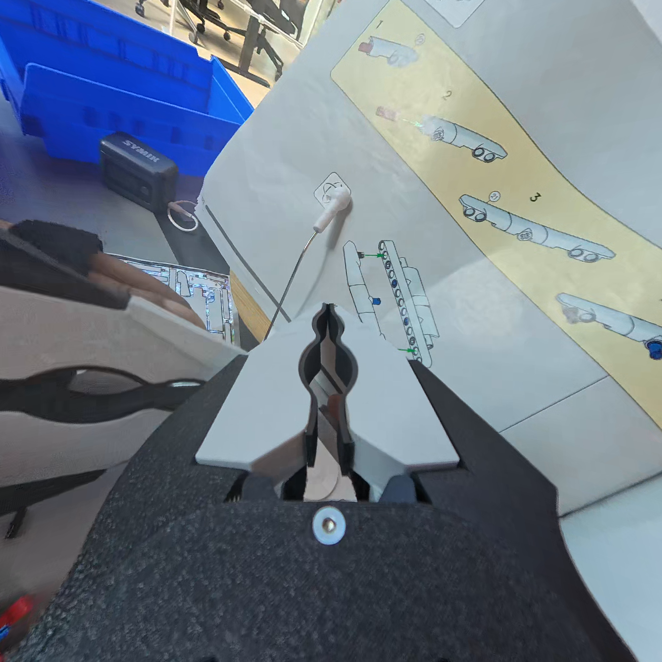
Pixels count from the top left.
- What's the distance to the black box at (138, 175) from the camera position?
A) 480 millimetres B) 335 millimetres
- B)
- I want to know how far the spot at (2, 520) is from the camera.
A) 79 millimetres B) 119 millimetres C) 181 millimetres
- C)
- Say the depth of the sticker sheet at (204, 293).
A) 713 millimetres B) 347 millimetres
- B)
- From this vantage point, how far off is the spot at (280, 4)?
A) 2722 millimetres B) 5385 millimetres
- A)
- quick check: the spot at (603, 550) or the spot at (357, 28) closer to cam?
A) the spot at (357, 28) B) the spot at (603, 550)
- B)
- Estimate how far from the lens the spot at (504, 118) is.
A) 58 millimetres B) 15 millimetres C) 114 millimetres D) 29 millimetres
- C)
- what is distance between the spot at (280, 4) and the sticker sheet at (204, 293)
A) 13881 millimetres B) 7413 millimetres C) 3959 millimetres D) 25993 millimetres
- C)
